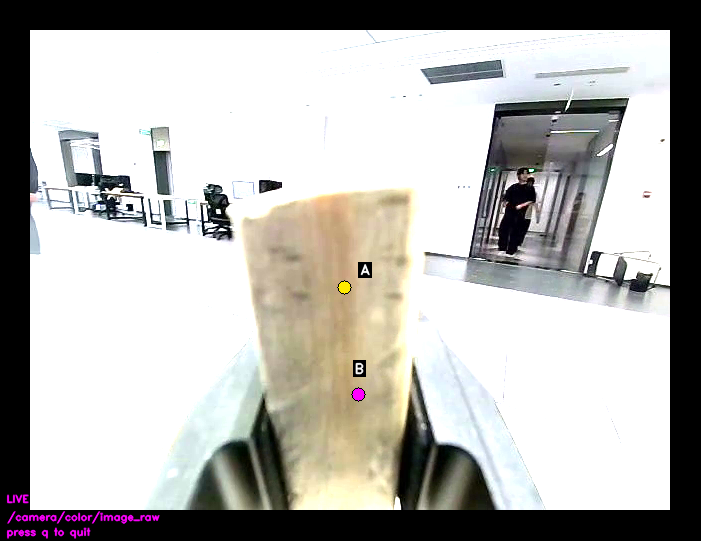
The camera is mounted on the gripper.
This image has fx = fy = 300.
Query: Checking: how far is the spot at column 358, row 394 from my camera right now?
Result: roughly 0.055 m
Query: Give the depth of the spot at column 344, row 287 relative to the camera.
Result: roughly 0.048 m
